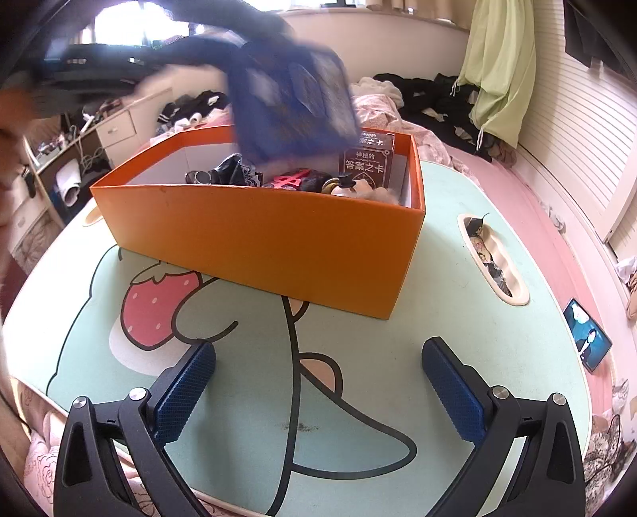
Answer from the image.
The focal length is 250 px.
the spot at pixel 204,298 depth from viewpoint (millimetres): 139
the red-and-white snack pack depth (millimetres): red-and-white snack pack not found
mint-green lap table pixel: 457,254
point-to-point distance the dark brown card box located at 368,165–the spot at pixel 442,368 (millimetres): 144
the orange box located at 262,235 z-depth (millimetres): 105
